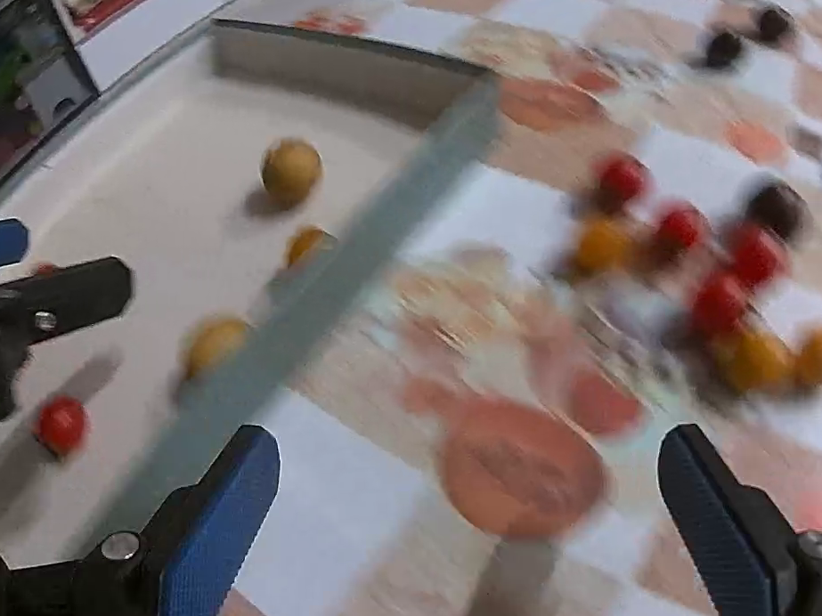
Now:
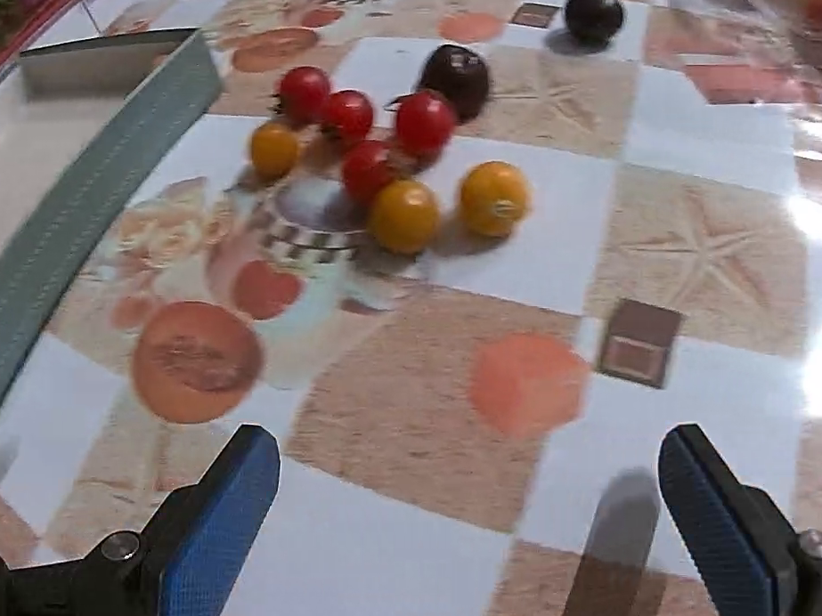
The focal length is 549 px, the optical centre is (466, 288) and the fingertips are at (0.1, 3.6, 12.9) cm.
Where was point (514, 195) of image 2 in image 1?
out of view
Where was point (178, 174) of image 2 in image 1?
[463, 233]
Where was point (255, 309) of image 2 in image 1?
[592, 424]
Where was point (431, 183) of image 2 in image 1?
[775, 328]
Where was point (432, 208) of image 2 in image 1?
[778, 355]
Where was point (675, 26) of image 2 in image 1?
out of view
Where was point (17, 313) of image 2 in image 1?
[266, 369]
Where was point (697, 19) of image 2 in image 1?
out of view
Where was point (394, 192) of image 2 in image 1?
[748, 331]
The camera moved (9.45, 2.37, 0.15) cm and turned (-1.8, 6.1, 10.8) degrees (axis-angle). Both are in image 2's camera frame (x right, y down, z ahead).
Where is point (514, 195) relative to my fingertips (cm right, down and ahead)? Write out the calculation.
Match in image 1: out of view, so can't triangulate
Depth by eye ≈ 15.5 cm
Right of the camera = (x - centre x) * depth / focal length = (514 - 466) * 15.5 / 549 = 1.4 cm
Down from the camera = (y - centre y) * depth / focal length = (195 - 288) * 15.5 / 549 = -2.6 cm
Offset = (right, down, depth) - fingertips = (1.4, -2.6, 15.5) - (0.1, 3.6, 12.9) = (1.3, -6.2, 2.6) cm
Would closing now pinch that exact spot? no
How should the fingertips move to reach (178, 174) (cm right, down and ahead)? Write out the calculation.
Match in image 1: (463, 233)
Lens distortion: too large to triangulate
Depth by eye ≈ 20.5 cm
Right of the camera ≈ -12.2 cm
Down from the camera ≈ -4.8 cm
Offset = (right, down, depth) - fingertips = (-12.2, -4.8, 20.5) - (0.1, 3.6, 12.9) = (-12.3, -8.4, 7.6) cm
Would closing now pinch that exact spot? no
